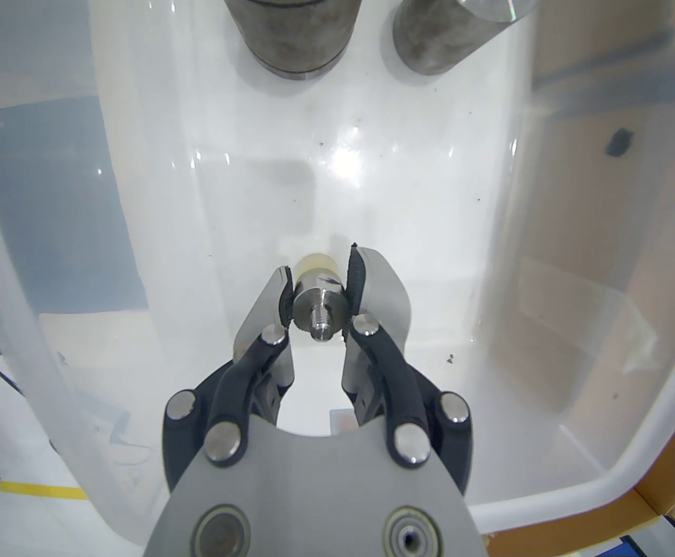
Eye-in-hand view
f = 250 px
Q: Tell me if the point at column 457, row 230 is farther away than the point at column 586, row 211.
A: yes
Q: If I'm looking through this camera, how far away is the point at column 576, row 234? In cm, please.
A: 10.4
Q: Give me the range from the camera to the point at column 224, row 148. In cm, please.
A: 12.7
